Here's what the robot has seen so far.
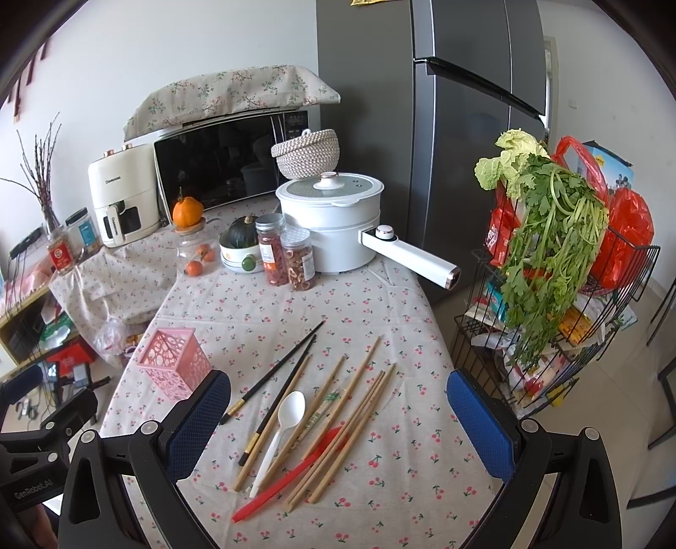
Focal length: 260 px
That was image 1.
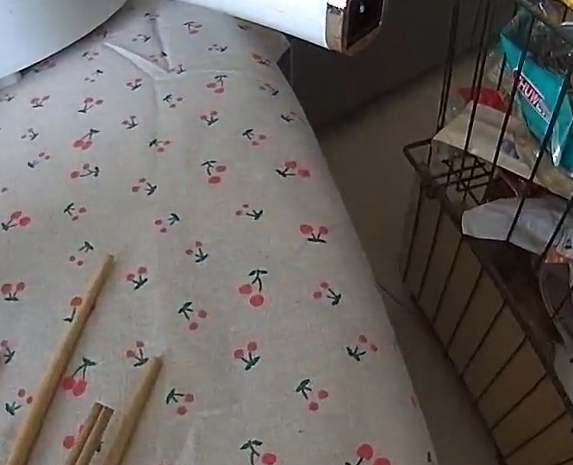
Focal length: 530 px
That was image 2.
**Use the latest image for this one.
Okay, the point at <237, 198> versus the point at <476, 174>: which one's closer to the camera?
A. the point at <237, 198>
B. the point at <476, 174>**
A

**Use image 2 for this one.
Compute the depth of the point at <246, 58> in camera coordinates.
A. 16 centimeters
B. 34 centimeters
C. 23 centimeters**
B

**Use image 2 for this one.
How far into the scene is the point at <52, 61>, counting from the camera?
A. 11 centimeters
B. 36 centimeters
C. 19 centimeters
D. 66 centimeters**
B

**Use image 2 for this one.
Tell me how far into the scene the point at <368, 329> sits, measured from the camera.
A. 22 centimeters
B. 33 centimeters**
A

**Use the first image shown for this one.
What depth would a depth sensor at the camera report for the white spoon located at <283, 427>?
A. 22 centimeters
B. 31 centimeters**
B

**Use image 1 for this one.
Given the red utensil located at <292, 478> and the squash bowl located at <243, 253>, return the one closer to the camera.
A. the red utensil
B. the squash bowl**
A

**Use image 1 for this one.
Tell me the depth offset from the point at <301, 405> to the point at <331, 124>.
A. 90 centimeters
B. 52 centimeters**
B

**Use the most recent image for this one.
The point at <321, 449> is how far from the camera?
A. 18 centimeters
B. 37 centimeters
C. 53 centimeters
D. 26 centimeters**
A

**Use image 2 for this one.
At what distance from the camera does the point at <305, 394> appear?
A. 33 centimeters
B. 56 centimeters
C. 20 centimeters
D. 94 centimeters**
C

